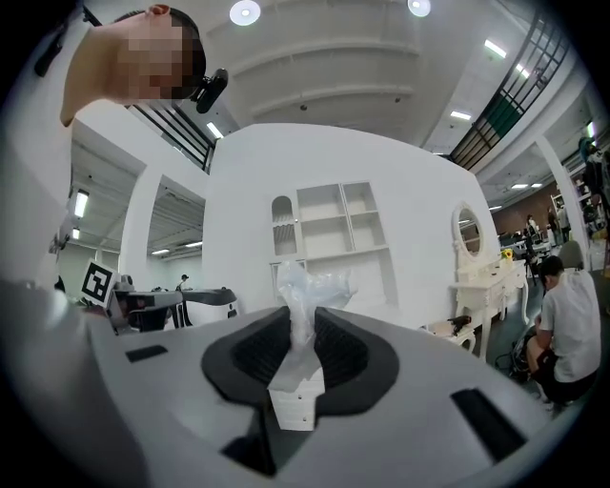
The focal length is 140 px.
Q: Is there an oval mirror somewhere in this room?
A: Yes, there is an oval mirror on the white vanity table on the right.
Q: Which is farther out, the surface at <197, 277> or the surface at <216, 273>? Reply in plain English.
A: I'd go with the surface at <197, 277>.
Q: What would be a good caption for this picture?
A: A fisheye view from a gripper in a bright, white-walled workspace with shelves, a vanity and people nearby.
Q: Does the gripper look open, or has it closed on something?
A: It looks closed on a crumpled, translucent plastic-like item, though the fingertips are hard to make out.
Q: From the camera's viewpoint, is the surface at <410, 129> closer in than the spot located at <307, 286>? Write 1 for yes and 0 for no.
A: 0
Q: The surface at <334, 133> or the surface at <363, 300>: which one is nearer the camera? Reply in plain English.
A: I'd say the surface at <363, 300>.
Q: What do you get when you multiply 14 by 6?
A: 84
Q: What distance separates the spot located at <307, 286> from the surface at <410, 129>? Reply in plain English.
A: My estimate is 605 cm.
